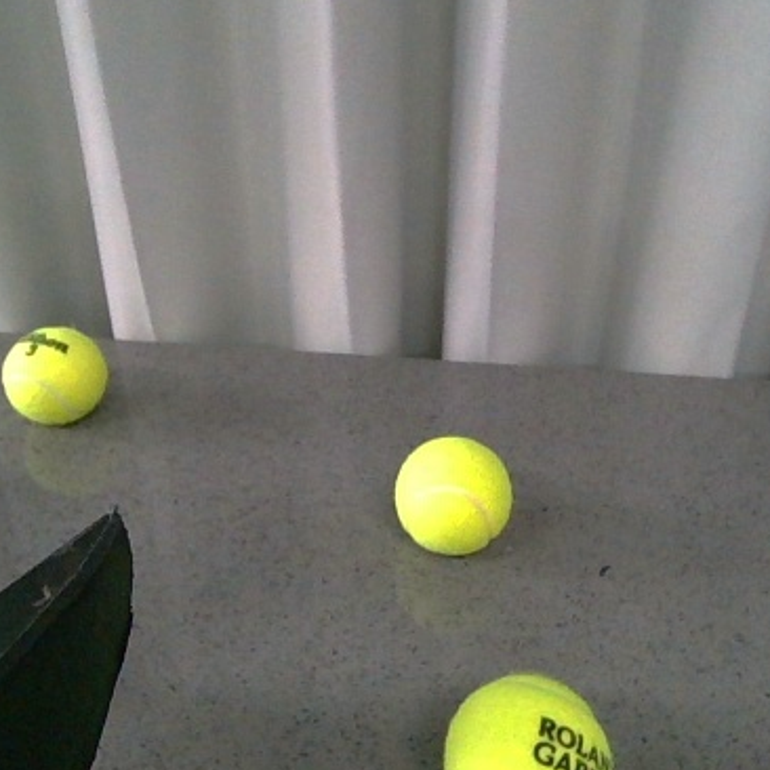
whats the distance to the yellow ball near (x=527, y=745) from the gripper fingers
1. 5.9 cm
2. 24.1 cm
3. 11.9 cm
2
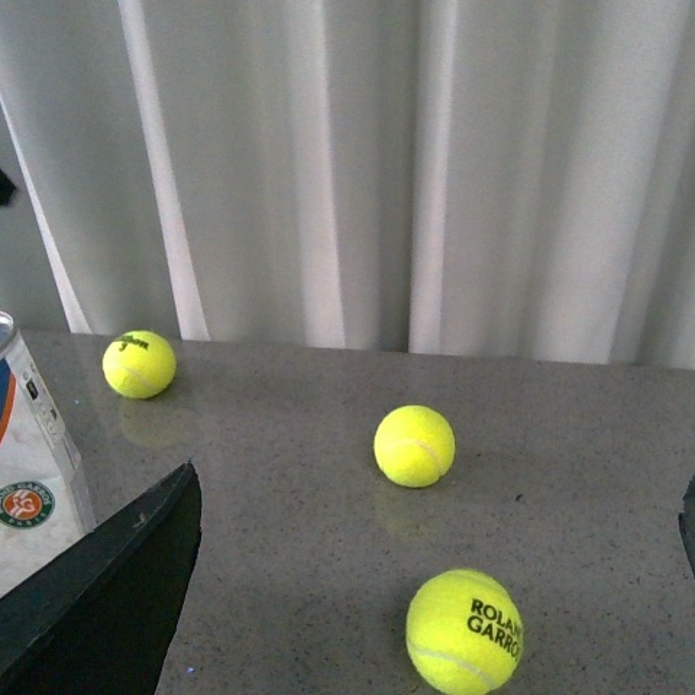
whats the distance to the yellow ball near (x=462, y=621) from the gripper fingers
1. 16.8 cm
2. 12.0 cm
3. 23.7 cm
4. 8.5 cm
3
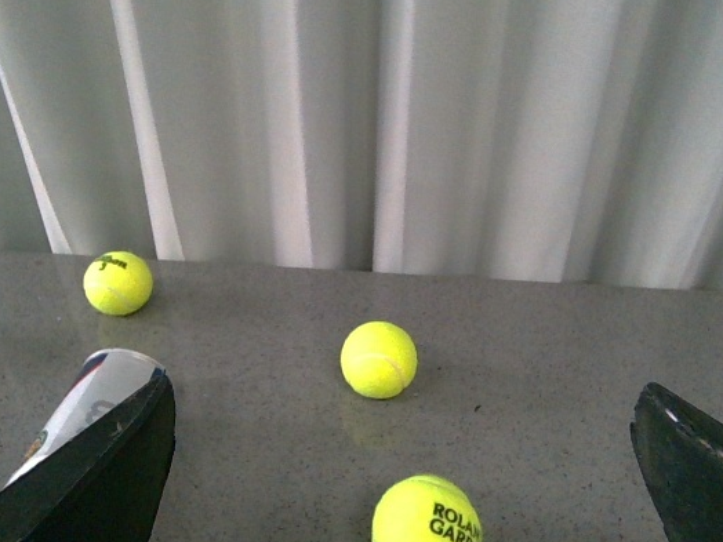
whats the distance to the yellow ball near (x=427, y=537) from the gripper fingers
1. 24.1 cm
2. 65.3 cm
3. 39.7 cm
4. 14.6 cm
1
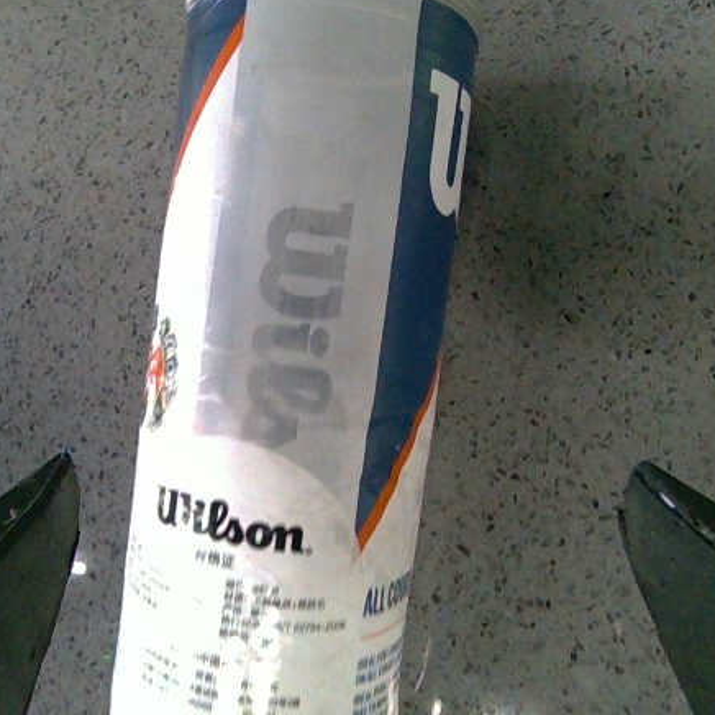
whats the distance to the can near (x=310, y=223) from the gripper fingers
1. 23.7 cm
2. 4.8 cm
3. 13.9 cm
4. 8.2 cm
2
